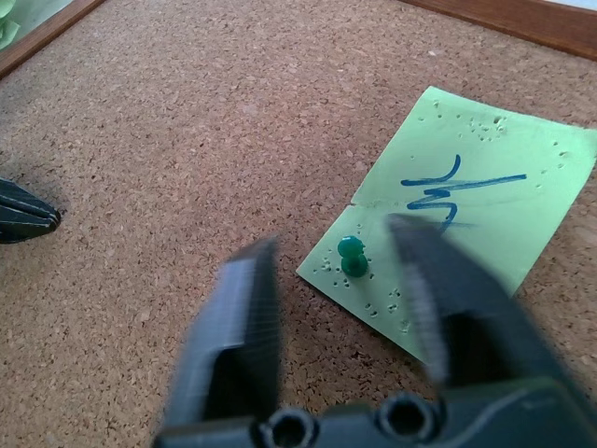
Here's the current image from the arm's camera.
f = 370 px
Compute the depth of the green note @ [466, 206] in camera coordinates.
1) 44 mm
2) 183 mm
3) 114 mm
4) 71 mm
3
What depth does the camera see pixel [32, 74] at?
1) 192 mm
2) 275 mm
1
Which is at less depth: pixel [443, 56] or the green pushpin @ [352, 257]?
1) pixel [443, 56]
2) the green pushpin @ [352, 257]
2
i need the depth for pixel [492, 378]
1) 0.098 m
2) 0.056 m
2
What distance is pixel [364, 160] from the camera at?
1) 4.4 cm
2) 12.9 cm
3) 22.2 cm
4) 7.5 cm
2
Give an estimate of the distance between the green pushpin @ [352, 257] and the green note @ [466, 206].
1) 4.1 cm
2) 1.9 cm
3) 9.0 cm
1
